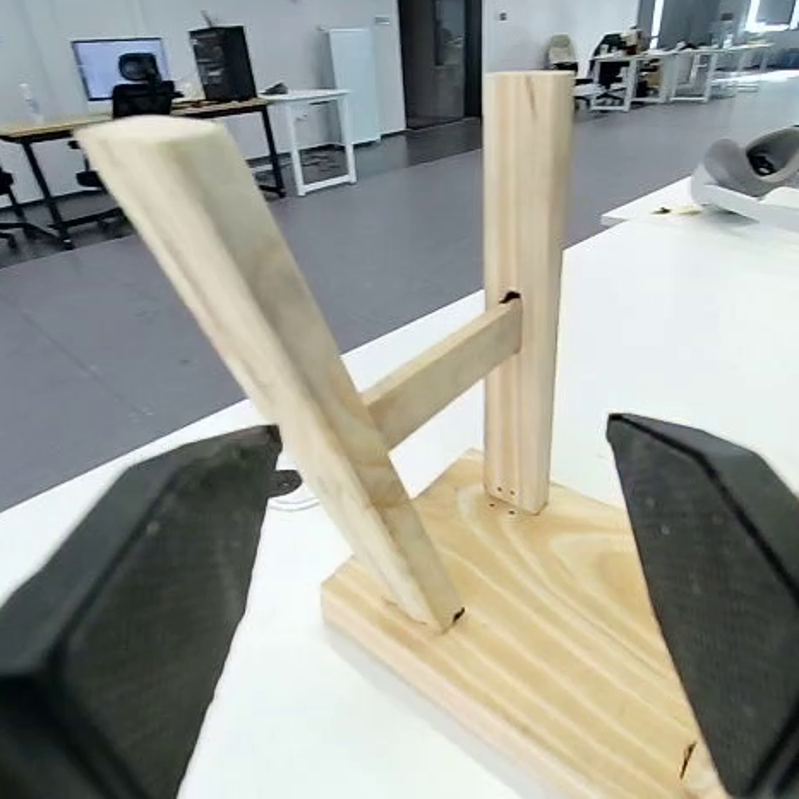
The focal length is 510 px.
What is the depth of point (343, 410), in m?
0.159
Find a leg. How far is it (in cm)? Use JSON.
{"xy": [528, 105], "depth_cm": 19.8}
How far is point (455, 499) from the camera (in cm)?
31.3
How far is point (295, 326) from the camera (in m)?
0.136
